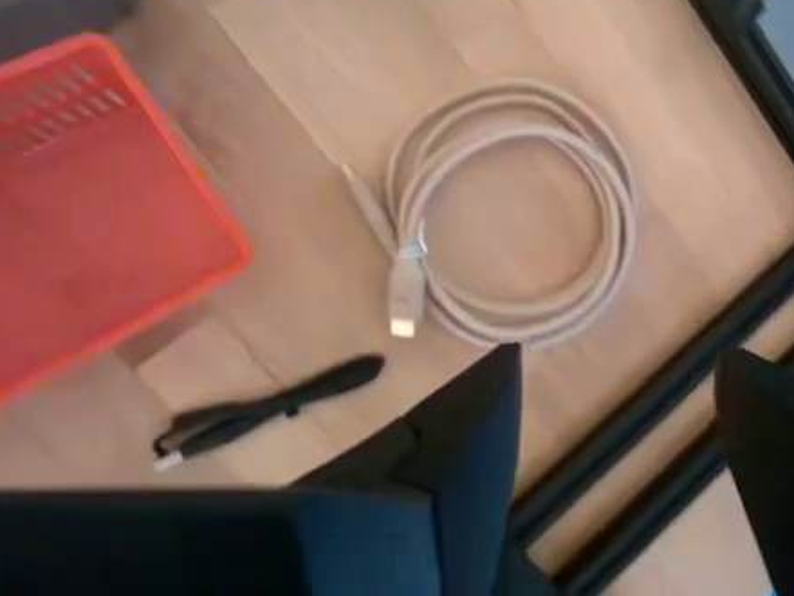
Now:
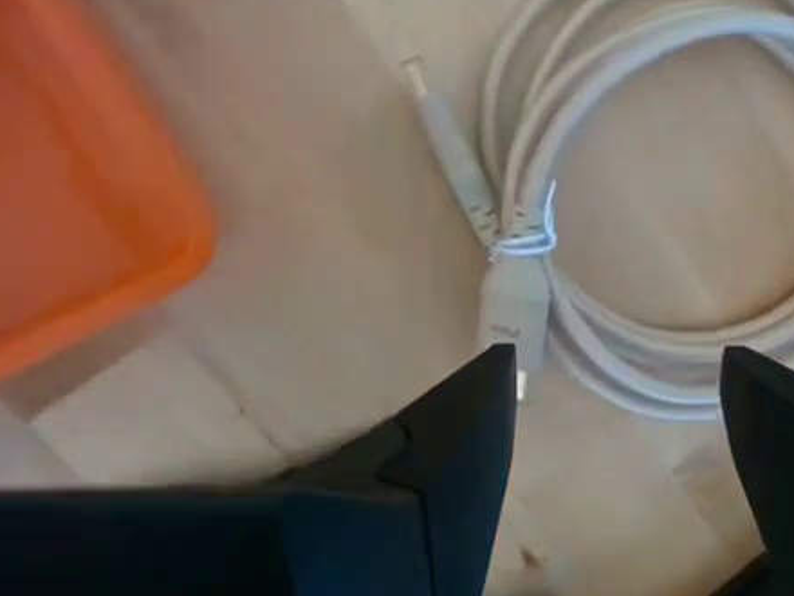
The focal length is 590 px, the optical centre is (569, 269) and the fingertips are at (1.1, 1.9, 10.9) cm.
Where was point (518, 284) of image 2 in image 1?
[408, 274]
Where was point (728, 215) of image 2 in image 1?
[533, 233]
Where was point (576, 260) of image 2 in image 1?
[441, 261]
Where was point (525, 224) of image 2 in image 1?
[409, 242]
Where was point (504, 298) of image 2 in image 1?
[401, 282]
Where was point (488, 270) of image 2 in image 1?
[392, 267]
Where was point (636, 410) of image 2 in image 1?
[485, 347]
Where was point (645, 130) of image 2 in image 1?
[478, 187]
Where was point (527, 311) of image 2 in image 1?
[414, 288]
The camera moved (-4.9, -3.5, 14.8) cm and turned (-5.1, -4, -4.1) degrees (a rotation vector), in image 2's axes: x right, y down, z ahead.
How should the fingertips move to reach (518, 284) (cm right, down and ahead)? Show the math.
In image 1: (408, 274)
Lens distortion: small
With the camera's turn undone = (408, 274) rotated by (5.1, 4, 4.1) degrees = (453, 212)
Parallax in y = 212 − 284 = -72 px
Pixels from centre = 212 − 269 = -57 px
Depth = (focal length × move down − pixels from centre × move ahead) / parallax = (590 × (-3.5) − (-57) × 14.8) / (-72) = (-2065 − (-843.6)) / (-72) = -1221.4 / (-72) = 17.0 cm
Right of the camera = (x − centre x) × depth / focal length = (518 − 569) × 17.0 / 590 = -1.5 cm
Down from the camera = (y − centre y) × depth / focal length = (284 − 269) × 17.0 / 590 = 0.4 cm
Offset = (right, down, depth) − fingertips = (-1.5, 0.4, 17.0) − (1.1, 1.9, 10.9) = (-2.6, -1.5, 6.1) cm
Between the fingers? no
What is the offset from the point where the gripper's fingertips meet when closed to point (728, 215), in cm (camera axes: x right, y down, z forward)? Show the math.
In image 1: (533, 233)
Lens distortion: small
With the camera's turn undone = (533, 233) rotated by (5.1, 4, 4.1) degrees = (579, 179)
Parallax in x = 579 − 728 = -149 px
Pixels from centre = 579 − 569 = 10 px
Depth = (focal length × move right − pixels from centre × move ahead) / parallax = (590 × (-4.9) − 10 × 14.8) / (-149) = (-2891 − 148) / (-149) = -3039 / (-149) = 20.4 cm
Right of the camera = (x − centre x) × depth / focal length = (728 − 569) × 20.4 / 590 = 5.5 cm
Down from the camera = (y − centre y) × depth / focal length = (215 − 269) × 20.4 / 590 = -1.9 cm
Offset = (right, down, depth) − fingertips = (5.5, -1.9, 20.4) − (1.1, 1.9, 10.9) = (4.4, -3.8, 9.5) cm
Between the fingers? no
